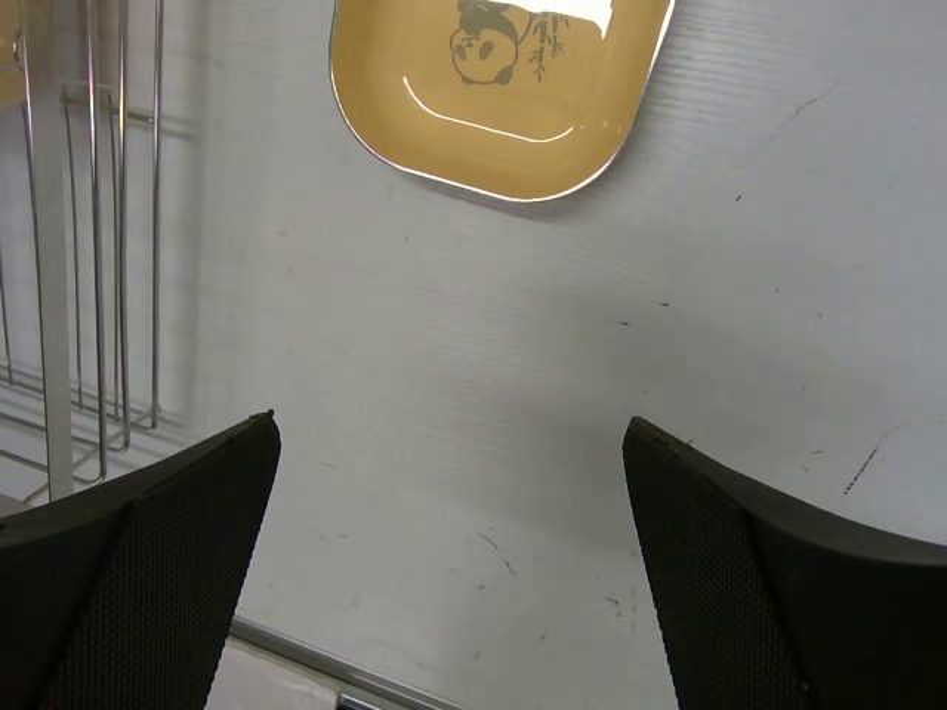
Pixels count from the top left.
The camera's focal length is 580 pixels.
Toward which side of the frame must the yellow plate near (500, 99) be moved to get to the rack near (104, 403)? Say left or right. left
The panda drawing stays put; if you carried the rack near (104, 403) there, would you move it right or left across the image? right
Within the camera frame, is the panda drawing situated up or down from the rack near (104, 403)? up
